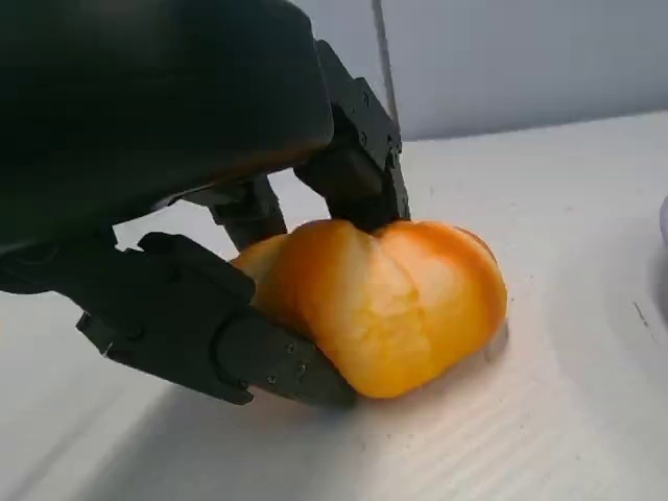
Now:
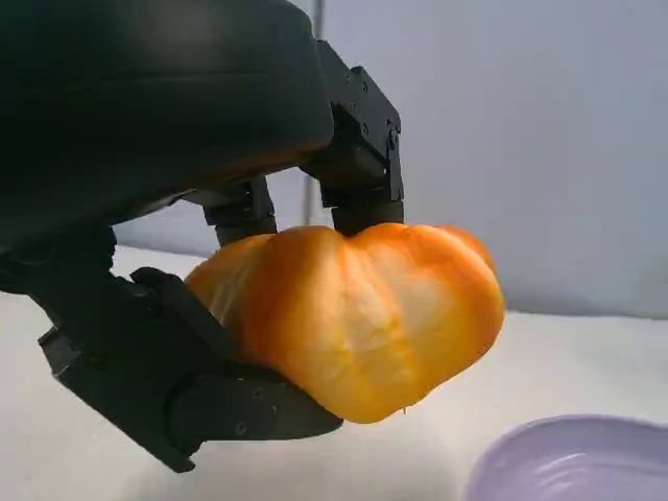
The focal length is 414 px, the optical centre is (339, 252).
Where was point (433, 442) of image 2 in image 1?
[599, 238]
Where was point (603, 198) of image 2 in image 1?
out of view
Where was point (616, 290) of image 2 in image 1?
out of view
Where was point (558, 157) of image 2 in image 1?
out of view
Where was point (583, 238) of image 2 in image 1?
out of view
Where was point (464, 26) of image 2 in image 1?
out of view
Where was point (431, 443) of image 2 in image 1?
[597, 239]
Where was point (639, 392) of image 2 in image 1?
out of view
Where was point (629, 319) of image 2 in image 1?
out of view
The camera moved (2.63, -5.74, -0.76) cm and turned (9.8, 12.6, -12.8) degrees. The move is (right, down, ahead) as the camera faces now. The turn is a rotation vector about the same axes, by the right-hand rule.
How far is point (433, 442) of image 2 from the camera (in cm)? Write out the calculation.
In image 1: (599, 238)
Lens distortion: small
Without the rotation = (599, 238) rotated by (-9.8, -12.6, 12.8) degrees = (479, 350)
Disparity in y = 350 - 442 = -92 px
Pixels from centre = 350 - 252 = 98 px
Depth = (focal length * move down - pixels from centre * move ahead) / disparity = (414 * (-5.74) - 98 * (-0.76)) / (-92) = (-2376.36 - (-74.48)) / (-92) = -2301.88 / (-92) = 25.0 cm
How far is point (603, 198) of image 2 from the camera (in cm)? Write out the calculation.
In image 1: out of view, so can't triangulate
Depth: about 40.5 cm
